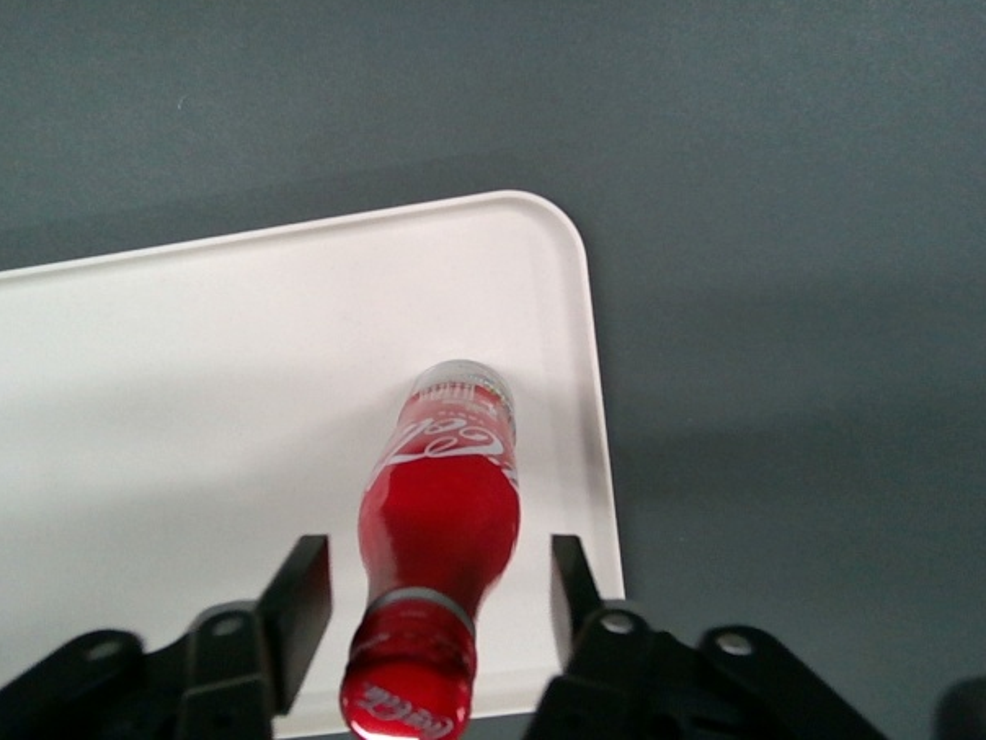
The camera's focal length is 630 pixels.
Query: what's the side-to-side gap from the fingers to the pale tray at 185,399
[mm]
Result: Left: 132 mm
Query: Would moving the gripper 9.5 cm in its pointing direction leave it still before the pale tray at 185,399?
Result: Yes
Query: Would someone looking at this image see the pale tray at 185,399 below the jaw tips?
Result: No
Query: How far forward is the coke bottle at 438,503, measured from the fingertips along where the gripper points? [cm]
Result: 1.3 cm
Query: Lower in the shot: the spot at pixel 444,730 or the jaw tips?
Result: The spot at pixel 444,730
